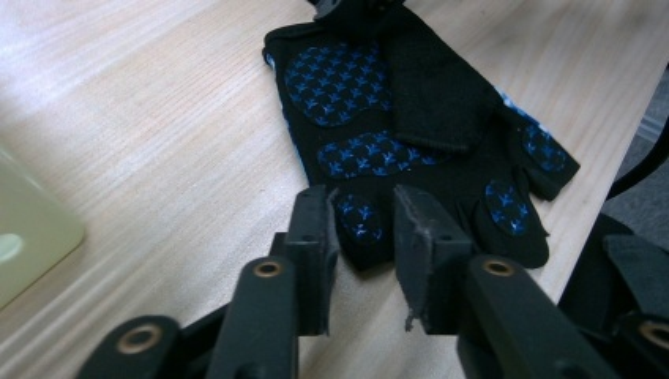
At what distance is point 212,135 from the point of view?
132mm

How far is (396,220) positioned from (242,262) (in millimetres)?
51

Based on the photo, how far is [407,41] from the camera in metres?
0.141

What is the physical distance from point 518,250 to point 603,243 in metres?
0.137

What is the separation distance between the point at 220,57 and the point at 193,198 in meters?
0.070

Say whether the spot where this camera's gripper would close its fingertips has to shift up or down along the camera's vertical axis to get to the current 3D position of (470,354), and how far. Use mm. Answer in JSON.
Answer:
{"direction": "down", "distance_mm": 25}

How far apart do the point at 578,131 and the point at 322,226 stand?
0.125m

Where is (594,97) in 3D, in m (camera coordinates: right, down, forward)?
(0.115, -0.041, 0.150)

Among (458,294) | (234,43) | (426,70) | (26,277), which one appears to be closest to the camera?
(458,294)

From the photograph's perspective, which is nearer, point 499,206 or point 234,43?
point 499,206

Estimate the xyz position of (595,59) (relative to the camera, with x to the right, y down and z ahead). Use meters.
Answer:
(0.124, -0.062, 0.162)

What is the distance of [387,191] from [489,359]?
6.2 cm

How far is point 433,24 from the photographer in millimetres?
170

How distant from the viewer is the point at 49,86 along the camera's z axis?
139mm

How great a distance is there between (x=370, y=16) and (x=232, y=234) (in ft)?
0.319

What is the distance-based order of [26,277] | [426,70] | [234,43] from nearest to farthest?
1. [26,277]
2. [426,70]
3. [234,43]

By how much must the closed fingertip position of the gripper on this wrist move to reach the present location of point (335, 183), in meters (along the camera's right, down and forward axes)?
(-0.009, -0.009, 0.003)

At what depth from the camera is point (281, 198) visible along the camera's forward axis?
120 millimetres

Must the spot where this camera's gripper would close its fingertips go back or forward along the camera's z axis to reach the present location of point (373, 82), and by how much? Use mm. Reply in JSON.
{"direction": "forward", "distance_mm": 21}

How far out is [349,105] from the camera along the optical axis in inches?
5.12

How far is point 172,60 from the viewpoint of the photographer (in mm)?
150

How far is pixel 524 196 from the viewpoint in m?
0.115

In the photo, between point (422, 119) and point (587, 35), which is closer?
point (422, 119)

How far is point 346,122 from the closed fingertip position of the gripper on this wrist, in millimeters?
36

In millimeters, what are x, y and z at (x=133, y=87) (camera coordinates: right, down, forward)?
(-84, -42, 141)

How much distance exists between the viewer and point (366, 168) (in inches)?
4.65
